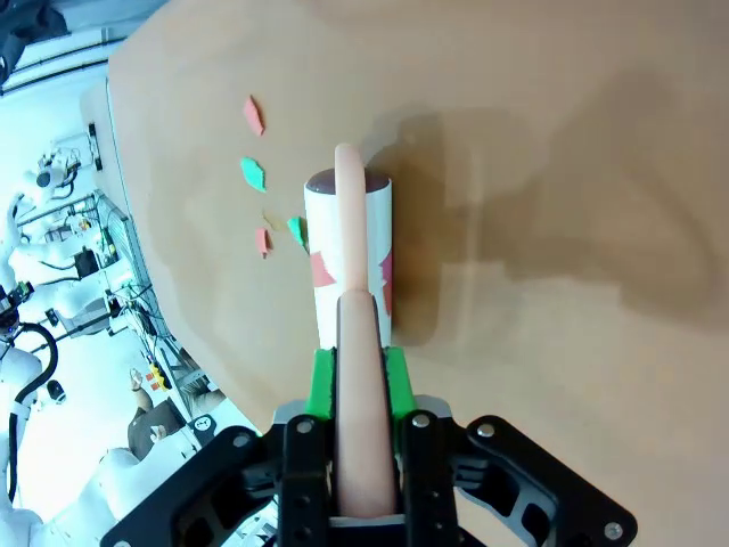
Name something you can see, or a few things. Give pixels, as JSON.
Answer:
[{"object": "lint roller", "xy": [370, 228]}]

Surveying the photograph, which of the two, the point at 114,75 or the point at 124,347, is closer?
the point at 114,75

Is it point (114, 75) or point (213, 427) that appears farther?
point (213, 427)

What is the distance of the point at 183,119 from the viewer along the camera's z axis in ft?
1.298

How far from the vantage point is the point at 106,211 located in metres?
1.866

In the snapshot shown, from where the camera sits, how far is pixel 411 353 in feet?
0.856

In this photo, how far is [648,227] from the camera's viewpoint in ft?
0.426

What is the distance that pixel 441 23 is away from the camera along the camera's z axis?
0.520 feet

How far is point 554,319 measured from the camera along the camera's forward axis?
17.6 cm

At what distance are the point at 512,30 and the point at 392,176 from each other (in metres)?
0.102

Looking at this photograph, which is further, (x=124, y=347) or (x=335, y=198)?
(x=124, y=347)

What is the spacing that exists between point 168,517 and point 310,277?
0.805 feet

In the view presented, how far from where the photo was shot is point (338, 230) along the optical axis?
17.1 cm

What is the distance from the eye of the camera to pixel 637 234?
0.134 m

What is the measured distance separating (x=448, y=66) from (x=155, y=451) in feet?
2.839

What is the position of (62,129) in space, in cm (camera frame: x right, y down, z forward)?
(-224.8, -112.1, 231.8)

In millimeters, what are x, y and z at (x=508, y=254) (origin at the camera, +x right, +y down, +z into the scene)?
(66, -12, 183)

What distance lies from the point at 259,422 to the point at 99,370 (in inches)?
131.82
